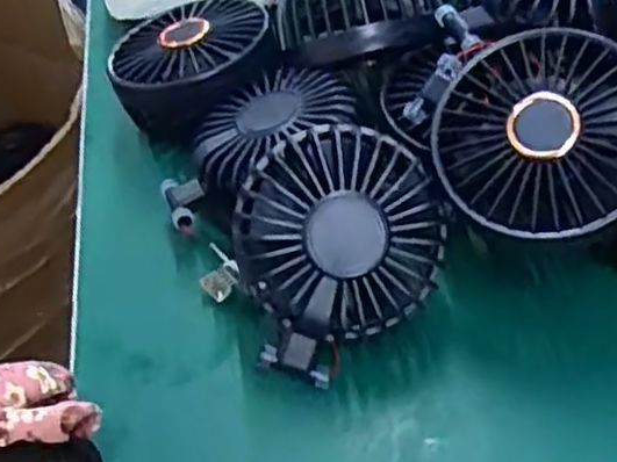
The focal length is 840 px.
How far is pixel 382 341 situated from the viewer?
14.39 inches

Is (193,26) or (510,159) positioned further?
(193,26)

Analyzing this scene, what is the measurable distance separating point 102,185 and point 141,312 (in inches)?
3.72

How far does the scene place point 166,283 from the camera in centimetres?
39.4

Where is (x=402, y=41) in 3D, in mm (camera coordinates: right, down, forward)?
(46, -94, 414)

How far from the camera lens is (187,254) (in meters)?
0.401

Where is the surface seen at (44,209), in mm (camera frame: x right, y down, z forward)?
(-183, -15, 586)

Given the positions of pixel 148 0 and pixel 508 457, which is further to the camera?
pixel 148 0

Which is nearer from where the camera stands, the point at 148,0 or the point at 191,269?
the point at 191,269

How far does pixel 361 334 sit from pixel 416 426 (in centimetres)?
4.3

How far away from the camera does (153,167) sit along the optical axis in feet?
1.473

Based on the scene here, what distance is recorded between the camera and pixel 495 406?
343 millimetres

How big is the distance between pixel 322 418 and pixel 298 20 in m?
0.211

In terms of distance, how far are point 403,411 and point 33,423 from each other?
148 millimetres

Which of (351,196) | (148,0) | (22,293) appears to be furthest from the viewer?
(22,293)

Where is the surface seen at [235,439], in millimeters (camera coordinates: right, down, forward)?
(-29, 83, 337)

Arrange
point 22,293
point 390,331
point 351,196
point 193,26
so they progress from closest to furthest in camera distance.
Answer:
point 351,196 → point 390,331 → point 193,26 → point 22,293

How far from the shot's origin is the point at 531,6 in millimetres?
383

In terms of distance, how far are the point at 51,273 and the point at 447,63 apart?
359 millimetres

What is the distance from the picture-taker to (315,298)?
12.76 inches

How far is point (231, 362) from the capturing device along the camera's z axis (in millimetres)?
363

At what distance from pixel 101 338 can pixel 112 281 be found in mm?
33

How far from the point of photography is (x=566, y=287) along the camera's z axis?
0.379m
